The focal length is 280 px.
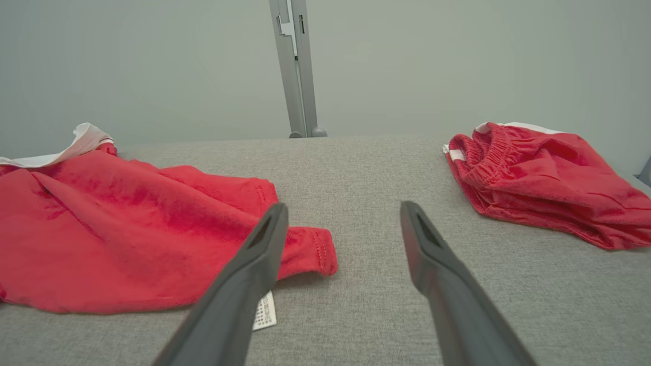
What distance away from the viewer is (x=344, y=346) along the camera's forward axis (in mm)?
166

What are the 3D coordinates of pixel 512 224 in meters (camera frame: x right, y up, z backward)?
(0.161, -0.035, -0.237)

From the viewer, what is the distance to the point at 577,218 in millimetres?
218

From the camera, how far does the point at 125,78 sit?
0.70 m

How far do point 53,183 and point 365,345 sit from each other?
345 mm

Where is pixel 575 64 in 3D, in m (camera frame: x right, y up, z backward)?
(0.580, 0.275, -0.624)

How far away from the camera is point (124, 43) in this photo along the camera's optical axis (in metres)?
0.66

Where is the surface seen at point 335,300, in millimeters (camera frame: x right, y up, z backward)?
(7, -79, -189)

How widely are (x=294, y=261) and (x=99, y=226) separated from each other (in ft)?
0.55

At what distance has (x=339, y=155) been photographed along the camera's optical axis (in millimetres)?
362

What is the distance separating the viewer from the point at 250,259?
0.262ft

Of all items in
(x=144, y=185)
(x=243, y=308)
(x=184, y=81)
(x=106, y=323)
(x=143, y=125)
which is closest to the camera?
(x=243, y=308)

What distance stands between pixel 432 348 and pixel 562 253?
137 millimetres

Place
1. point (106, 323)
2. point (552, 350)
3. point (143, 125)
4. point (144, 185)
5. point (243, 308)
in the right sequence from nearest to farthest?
point (243, 308) → point (552, 350) → point (106, 323) → point (144, 185) → point (143, 125)

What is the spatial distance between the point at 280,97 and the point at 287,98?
1.9 cm

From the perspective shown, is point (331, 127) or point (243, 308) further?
point (331, 127)

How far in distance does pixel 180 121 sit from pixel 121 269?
63.7 centimetres

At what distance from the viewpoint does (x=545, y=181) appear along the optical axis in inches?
8.43

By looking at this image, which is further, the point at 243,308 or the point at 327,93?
the point at 327,93

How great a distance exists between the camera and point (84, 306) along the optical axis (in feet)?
0.63

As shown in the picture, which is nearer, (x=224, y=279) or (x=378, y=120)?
(x=224, y=279)

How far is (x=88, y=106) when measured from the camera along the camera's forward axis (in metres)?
0.75

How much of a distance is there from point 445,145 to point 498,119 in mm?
472
